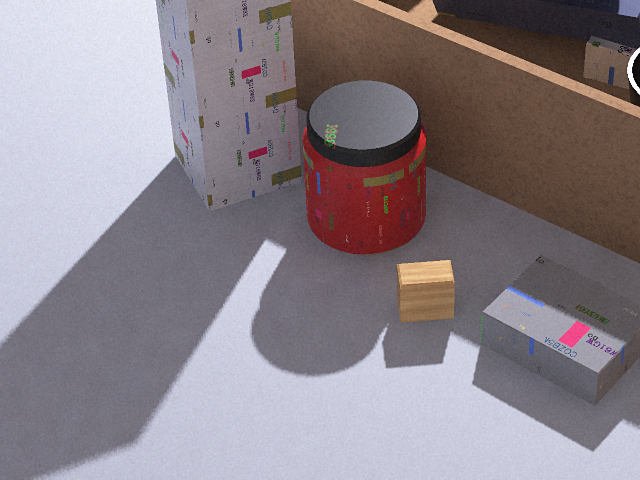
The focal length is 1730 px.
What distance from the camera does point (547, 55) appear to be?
1.327 meters

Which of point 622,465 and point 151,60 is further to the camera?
point 151,60

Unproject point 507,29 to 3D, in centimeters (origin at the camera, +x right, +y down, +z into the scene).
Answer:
(14.6, -16.4, 135.3)

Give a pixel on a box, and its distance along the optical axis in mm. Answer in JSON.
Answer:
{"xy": [564, 329], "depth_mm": 1079}

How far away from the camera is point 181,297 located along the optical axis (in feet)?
3.791

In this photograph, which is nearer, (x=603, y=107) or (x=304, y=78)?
(x=603, y=107)

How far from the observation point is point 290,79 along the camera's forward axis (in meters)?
1.170

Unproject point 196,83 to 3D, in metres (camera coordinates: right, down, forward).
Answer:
(-0.081, -0.103, 1.138)

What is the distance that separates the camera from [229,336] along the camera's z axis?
3.699 ft

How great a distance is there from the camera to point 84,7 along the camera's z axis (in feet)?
4.598

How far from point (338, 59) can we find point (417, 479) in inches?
13.38

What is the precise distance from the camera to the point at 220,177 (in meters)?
1.199

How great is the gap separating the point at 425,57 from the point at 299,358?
227 mm

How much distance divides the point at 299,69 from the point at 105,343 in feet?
0.883

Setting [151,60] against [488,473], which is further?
[151,60]

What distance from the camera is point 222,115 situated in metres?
1.164

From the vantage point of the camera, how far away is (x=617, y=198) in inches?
44.86

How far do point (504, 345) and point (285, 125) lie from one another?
22.4cm
